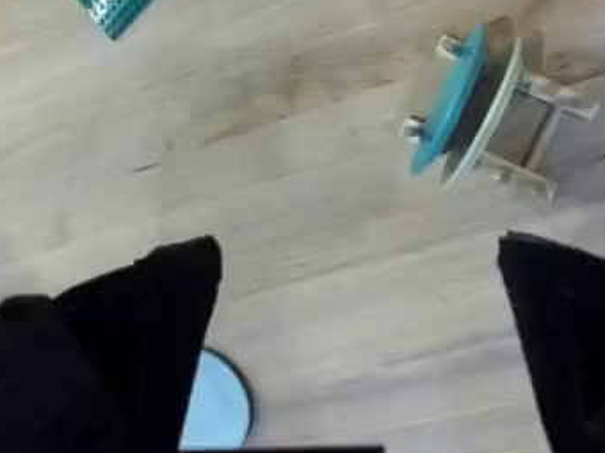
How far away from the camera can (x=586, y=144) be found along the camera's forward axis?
47.4 cm

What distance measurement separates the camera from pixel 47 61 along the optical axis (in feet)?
1.976

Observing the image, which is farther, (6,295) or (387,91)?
(6,295)

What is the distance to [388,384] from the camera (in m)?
0.557

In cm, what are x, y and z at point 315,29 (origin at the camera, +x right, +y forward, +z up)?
(1.1, 52.2, 16.0)

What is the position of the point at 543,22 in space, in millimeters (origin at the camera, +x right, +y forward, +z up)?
(180, 469, 153)

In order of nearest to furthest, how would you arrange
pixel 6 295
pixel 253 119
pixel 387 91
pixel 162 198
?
pixel 387 91 < pixel 253 119 < pixel 162 198 < pixel 6 295

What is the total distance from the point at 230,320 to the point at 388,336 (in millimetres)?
144

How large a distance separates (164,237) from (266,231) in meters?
0.097

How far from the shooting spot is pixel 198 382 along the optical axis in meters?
0.608

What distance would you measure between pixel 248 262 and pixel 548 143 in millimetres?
270

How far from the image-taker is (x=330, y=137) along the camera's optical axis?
0.534m

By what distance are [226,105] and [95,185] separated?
0.492 ft

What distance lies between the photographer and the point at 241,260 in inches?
22.80

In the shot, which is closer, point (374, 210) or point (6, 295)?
point (374, 210)

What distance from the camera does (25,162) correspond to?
0.628m

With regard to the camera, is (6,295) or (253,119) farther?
(6,295)

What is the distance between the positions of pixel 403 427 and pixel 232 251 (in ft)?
0.697

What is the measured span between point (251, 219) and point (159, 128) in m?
0.115

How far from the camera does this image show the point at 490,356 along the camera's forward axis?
0.526 m

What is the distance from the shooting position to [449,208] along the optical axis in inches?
20.27

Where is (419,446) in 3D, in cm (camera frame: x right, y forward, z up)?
(10.0, 55.9, -18.9)

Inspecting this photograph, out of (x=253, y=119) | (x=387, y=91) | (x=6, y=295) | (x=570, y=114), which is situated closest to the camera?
(x=570, y=114)
